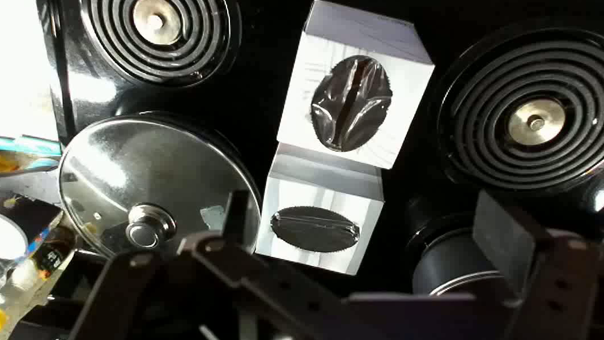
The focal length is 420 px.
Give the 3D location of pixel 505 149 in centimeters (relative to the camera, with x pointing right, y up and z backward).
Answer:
(24.3, 2.5, -50.7)

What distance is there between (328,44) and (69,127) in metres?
0.393

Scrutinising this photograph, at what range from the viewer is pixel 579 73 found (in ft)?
1.469

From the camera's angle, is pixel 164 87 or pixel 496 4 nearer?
pixel 496 4

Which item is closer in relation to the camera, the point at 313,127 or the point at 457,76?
the point at 313,127

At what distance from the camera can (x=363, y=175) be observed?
17.67 inches

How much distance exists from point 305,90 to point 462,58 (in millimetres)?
205

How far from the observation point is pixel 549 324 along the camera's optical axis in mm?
81

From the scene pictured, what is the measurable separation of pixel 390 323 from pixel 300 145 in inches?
12.03

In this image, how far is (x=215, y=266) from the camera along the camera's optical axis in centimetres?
10.7

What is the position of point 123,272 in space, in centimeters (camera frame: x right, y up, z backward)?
(-4.5, -2.6, -10.3)

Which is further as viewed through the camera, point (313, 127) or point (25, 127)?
point (25, 127)

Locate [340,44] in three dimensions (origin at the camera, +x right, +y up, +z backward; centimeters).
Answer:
(3.1, 10.0, -33.3)

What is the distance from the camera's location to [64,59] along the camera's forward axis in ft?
1.606

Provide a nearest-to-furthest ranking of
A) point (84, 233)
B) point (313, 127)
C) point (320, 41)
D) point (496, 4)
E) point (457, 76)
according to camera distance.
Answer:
point (320, 41) < point (313, 127) < point (496, 4) < point (457, 76) < point (84, 233)

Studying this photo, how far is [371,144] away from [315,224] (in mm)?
113

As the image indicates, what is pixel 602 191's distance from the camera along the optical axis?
536 millimetres

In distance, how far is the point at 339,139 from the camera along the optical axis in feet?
1.258

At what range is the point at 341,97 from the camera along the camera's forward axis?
0.357 meters

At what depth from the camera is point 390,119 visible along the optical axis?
0.367 m

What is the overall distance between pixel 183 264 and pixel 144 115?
1.236ft

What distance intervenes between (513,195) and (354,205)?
251mm

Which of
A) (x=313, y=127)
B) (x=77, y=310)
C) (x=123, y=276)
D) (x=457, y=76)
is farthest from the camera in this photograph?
(x=77, y=310)
